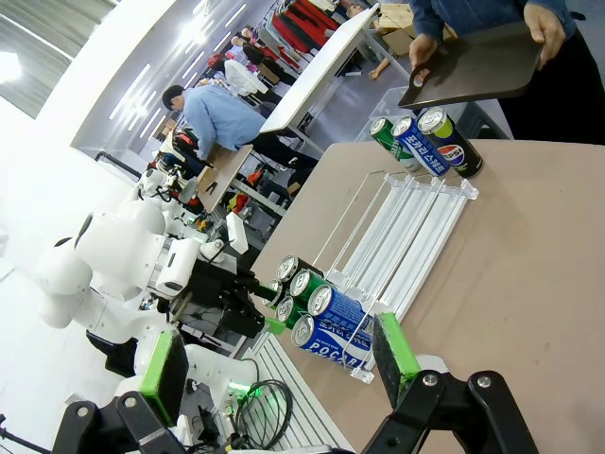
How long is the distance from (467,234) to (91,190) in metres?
3.48

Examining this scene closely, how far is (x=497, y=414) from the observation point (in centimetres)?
7.6

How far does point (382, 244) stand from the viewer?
68.1 cm

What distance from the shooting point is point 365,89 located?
3624 millimetres

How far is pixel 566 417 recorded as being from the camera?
25.9 centimetres

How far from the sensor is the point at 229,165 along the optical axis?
2573 millimetres

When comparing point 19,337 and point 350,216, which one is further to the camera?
point 19,337

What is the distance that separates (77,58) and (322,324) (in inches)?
167.74

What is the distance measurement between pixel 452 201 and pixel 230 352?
2.67m

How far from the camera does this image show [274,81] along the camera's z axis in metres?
4.02

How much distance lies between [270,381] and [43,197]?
3.09m

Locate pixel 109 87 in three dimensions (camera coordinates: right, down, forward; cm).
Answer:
(-225.0, -169.9, 328.3)

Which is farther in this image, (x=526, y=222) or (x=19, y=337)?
(x=19, y=337)

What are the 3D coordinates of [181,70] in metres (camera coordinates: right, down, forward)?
(-1.575, -2.128, 3.929)

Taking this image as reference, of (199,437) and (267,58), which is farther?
(267,58)

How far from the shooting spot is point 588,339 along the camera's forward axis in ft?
0.94

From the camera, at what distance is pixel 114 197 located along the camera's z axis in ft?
10.26

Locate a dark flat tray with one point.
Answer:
[477,66]
